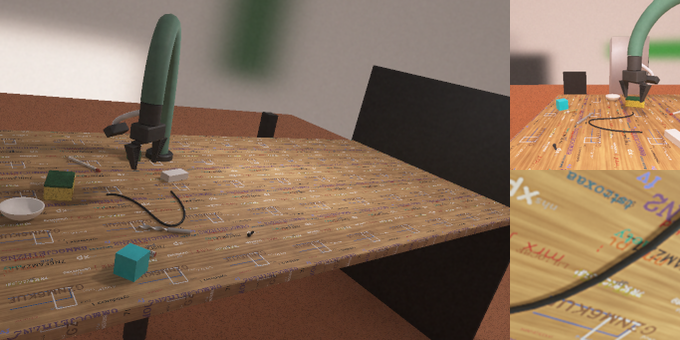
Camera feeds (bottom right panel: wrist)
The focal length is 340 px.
[INFO] the surface at x=618, y=200 range from camera: 19.4 centimetres.
[INFO] lens-to-surface at x=654, y=214 distance: 20.5 centimetres.
[INFO] camera-to-surface at x=580, y=233 distance: 21.2 centimetres.
